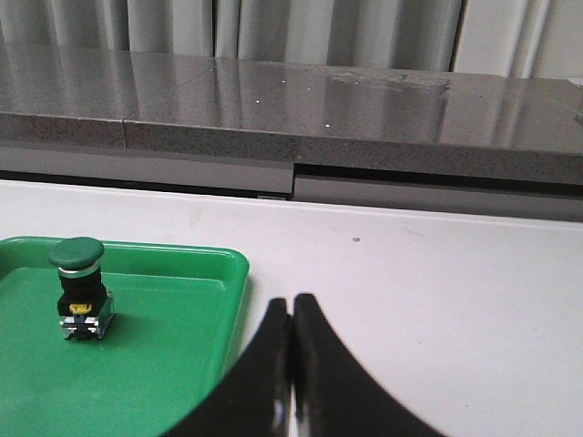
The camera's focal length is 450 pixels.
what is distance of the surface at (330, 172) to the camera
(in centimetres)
61.4 centimetres
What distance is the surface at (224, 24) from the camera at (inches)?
45.1 inches
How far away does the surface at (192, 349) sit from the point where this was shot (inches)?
14.2 inches
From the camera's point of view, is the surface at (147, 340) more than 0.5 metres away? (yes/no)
no
